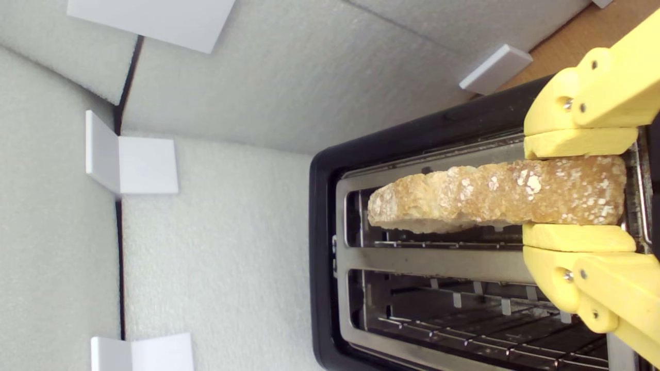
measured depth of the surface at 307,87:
52.0 centimeters.
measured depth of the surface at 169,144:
52.4 centimeters.
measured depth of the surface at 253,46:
43.3 centimeters.
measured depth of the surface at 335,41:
46.2 centimeters.
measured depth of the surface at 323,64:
49.0 centimeters.
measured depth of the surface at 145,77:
43.1 centimeters.
